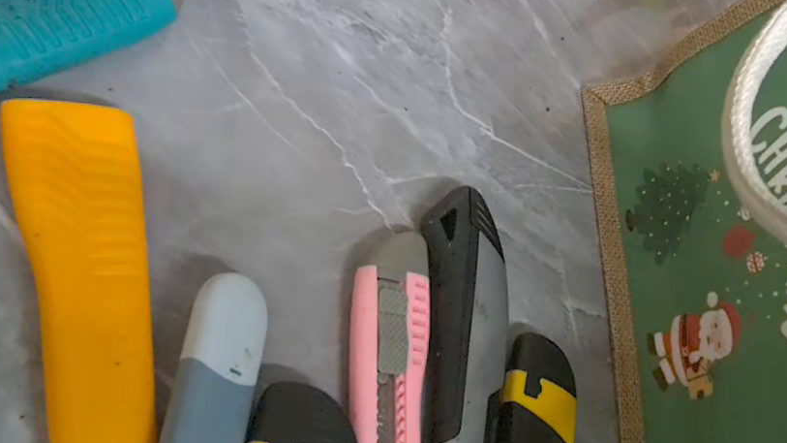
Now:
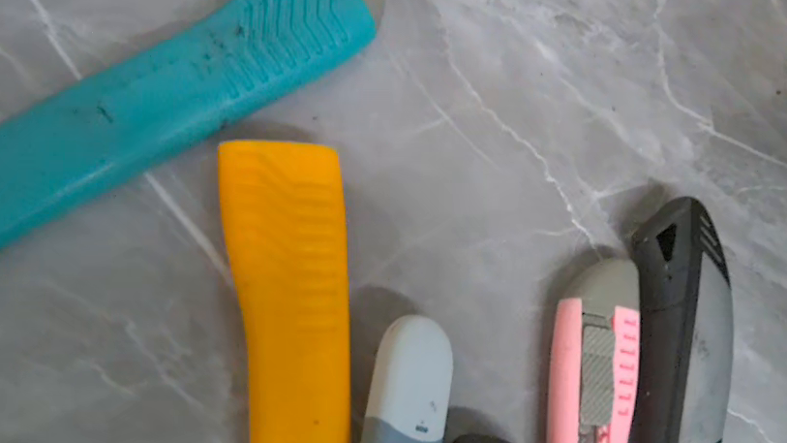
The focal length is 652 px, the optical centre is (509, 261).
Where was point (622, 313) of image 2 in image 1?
[414, 278]
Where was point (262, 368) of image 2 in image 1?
[54, 314]
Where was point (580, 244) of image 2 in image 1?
[376, 222]
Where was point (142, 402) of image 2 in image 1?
out of view
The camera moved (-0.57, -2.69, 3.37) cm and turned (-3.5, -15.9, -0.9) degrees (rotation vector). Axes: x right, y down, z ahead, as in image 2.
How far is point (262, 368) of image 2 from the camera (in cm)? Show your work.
Same point in image 1: (54, 314)
Lens distortion: small
Corrected for the turn = (54, 314) rotated by (3.5, 15.9, 0.9) degrees = (285, 265)
Parallax in y = 265 − 368 = -103 px
Pixels from centre = 265 − 261 = 4 px
Depth = (focal length × move down − pixels from centre × move ahead) ÷ parallax = (652 × (-2.69) − 4 × 3.37) ÷ (-103) = (-1753.88 − 13.48) ÷ (-103) = -1767.36 ÷ (-103) = 17.2 cm
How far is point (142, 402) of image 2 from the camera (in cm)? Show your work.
Same point in image 1: out of view, so can't triangulate
Depth ≈ 17.4 cm
